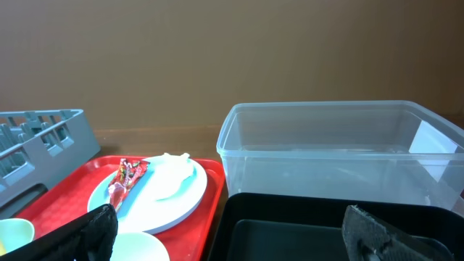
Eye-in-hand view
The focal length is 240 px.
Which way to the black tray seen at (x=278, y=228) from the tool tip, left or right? Right.
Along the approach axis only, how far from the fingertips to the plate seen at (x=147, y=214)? Around 18.9 cm.
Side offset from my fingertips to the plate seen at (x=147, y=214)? Left by 12.2 cm.
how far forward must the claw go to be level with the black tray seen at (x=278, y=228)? Around 15.6 cm.
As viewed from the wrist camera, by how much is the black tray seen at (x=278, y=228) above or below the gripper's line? Down by 17.5 cm.
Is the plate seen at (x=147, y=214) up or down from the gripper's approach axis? Down.
